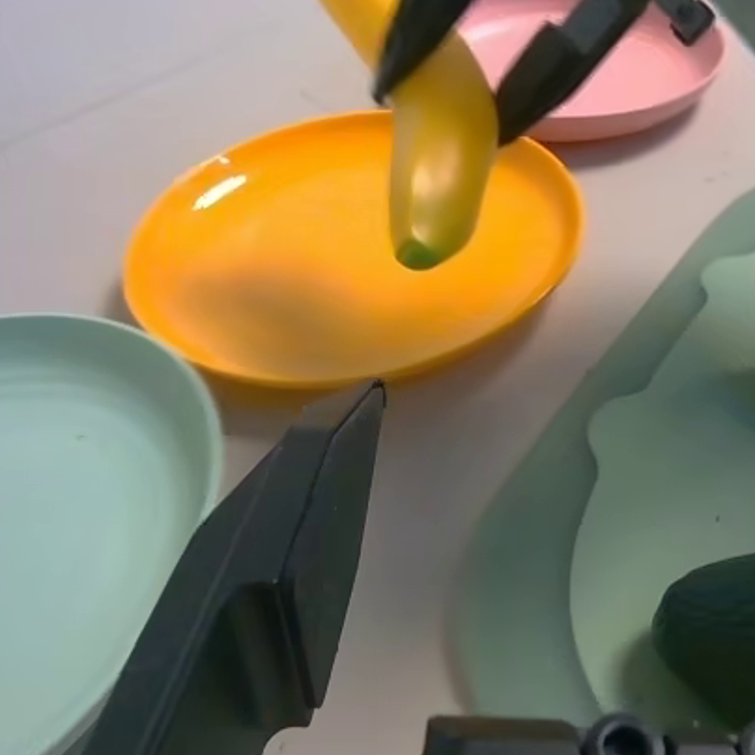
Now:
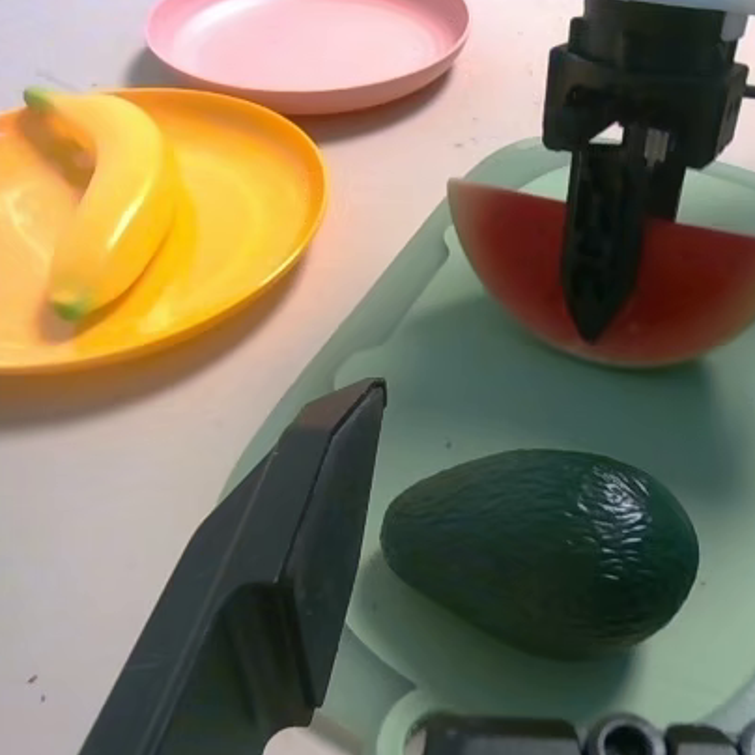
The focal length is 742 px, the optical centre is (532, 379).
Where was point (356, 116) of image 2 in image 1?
[605, 144]
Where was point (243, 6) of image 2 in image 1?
[494, 31]
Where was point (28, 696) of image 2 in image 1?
hidden
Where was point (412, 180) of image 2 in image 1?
[665, 214]
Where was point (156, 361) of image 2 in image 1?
[402, 388]
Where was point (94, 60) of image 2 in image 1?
[355, 82]
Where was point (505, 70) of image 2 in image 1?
out of view
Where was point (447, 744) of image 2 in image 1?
on the gripper
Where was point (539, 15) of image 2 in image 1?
out of view
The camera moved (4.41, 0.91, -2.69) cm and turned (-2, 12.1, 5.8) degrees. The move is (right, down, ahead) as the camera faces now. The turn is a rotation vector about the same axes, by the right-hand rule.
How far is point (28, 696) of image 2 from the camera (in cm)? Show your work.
Same point in image 1: hidden, so can't triangulate
Depth ≈ 22.2 cm
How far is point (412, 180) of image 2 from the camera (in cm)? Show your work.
Same point in image 1: (665, 214)
Lens distortion: small
With the camera's turn undone = (665, 214) rotated by (2, -12.1, -5.8) degrees = (489, 184)
Parallax in x = 489 − 412 = 77 px
Pixels from centre = 489 − 532 = -43 px
Depth = (focal length × move right − pixels from centre × move ahead) ÷ parallax = (742 × 4.41 − (-43) × (-2.69)) ÷ 77 = (3272.22 − 115.67) ÷ 77 = 3156.55 ÷ 77 = 41.0 cm
